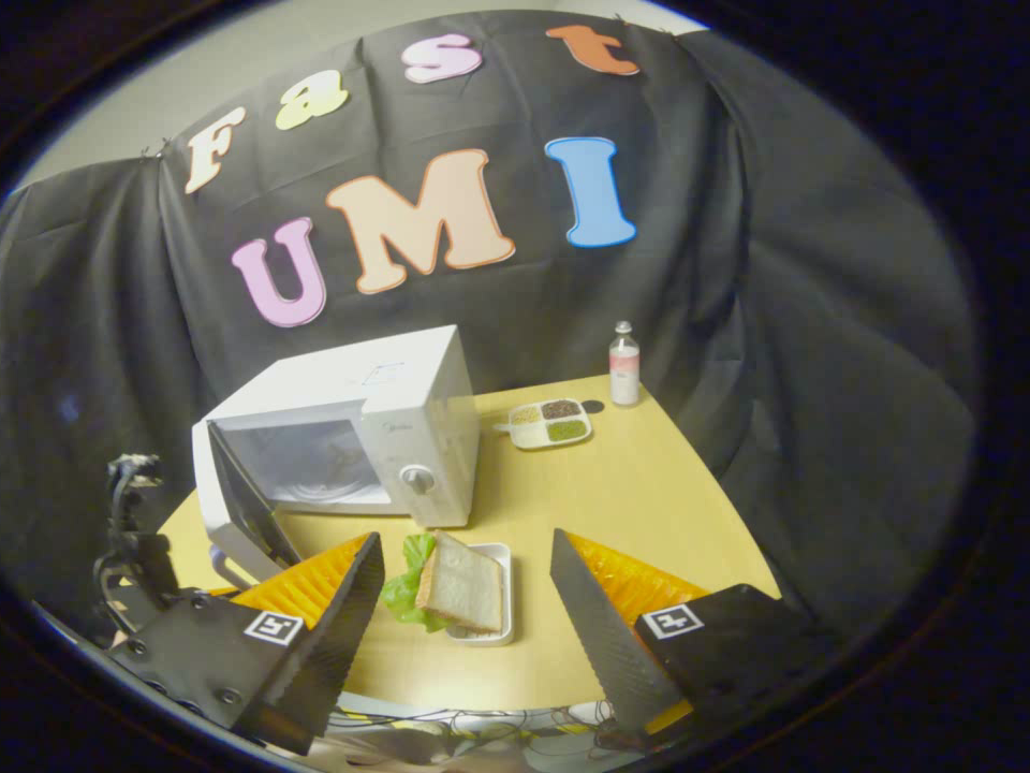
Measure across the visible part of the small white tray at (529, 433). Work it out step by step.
Physical size ≈ 17.4 cm
Edges: (503, 431), (588, 417)
Size in the image = √((588 − 503)² + (431 − 417)²) = 86 px
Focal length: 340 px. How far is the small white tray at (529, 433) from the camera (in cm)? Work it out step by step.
Depth = focal length × physical size ÷ size in the image = 340 × 17.4 ÷ 86 = 68.8 cm
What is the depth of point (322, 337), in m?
0.82
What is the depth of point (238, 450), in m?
0.51
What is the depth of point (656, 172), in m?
0.51
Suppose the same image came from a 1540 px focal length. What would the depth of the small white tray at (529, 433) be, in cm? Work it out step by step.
Depth = focal length × physical size ÷ size in the image = 1540 × 17.4 ÷ 86 = 311.6 cm
